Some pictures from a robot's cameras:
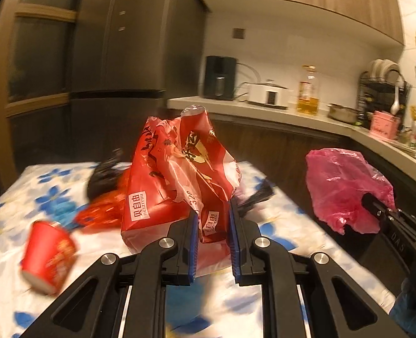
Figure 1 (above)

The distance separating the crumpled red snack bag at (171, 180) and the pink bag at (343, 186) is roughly 18.4 cm.
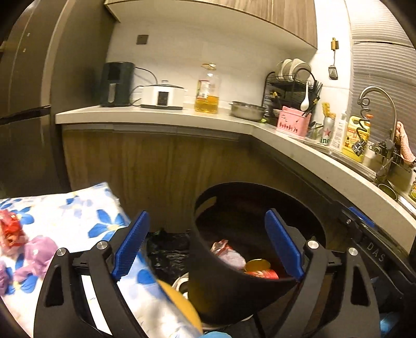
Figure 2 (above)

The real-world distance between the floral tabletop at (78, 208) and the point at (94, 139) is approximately 48.4 cm.
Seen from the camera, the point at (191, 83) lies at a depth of 108.0 cm.
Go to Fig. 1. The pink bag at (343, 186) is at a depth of 17.8 cm.
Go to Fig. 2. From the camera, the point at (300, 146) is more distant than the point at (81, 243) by 21.0 cm.
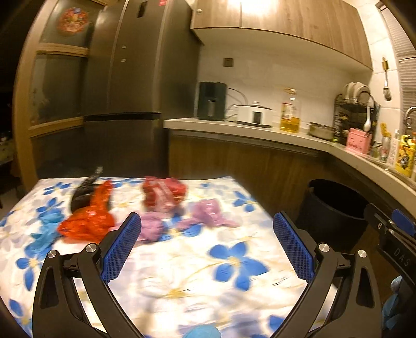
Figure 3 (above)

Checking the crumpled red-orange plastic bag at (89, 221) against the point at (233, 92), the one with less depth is the crumpled red-orange plastic bag at (89, 221).
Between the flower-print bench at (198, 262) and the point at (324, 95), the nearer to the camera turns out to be the flower-print bench at (198, 262).
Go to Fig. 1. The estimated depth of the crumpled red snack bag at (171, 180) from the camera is 12.6 cm.
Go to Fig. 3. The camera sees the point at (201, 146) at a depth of 92.7 cm.
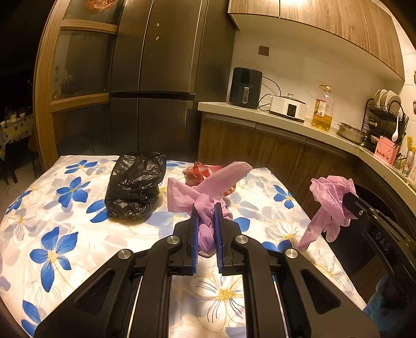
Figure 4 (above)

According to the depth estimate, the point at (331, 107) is 84.8 cm from the camera.
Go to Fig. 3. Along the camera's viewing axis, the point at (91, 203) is 21.8 cm out.
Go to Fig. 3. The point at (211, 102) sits 108.2 cm from the camera.
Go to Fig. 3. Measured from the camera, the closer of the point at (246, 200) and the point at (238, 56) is the point at (246, 200).
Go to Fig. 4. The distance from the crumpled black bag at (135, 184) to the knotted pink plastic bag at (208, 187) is 15.5 cm.
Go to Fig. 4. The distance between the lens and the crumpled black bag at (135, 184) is 24.0 cm.
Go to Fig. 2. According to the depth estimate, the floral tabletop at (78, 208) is 26.1 cm from the camera.
